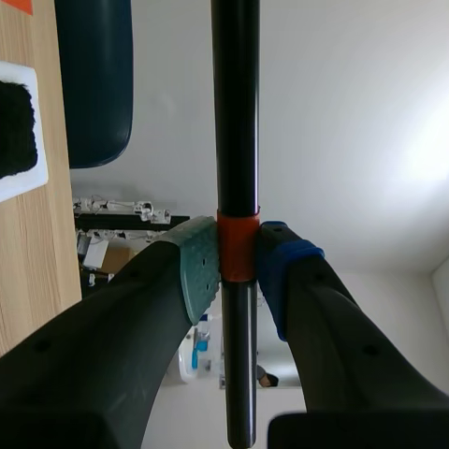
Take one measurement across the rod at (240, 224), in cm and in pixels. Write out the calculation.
True size ≈ 1.3 cm
Endpoints: (217, 224), (258, 224)
Size in pixels = 258 - 217 = 41 px
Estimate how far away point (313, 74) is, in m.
1.363
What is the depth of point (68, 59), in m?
0.585
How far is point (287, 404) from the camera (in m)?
2.307
